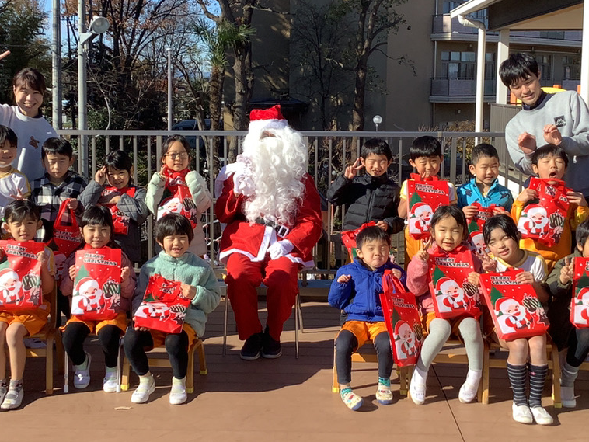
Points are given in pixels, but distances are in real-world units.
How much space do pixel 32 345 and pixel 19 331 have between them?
1.58 ft

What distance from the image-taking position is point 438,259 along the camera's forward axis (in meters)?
3.86

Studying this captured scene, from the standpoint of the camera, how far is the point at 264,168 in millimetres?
4433

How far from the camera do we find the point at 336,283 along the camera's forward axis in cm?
389

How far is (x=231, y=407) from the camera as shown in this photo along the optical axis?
371 centimetres

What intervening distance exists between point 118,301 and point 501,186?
2.36 meters

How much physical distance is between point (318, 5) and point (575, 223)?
27.0 meters

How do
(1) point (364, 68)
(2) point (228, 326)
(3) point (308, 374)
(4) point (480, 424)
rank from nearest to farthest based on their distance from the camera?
1. (4) point (480, 424)
2. (3) point (308, 374)
3. (2) point (228, 326)
4. (1) point (364, 68)

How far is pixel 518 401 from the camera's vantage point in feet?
11.9

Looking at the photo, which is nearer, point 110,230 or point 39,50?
point 110,230

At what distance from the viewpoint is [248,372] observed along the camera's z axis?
422cm

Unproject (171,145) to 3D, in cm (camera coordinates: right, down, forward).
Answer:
(-78, -48, 446)

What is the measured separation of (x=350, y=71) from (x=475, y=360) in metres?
26.9

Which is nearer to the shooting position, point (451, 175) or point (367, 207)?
point (367, 207)

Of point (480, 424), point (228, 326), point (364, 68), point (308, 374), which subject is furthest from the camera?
point (364, 68)

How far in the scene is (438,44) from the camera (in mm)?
31554

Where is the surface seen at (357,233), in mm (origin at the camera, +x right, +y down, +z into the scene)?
(356, 67, 4023)

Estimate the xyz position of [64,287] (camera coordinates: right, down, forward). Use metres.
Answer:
(-1.32, 0.38, 4.05)

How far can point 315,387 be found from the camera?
13.1 feet

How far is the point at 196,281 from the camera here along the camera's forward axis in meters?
3.90

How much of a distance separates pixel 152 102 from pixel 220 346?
24.6m

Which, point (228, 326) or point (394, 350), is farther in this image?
point (228, 326)

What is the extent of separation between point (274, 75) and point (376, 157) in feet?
91.0
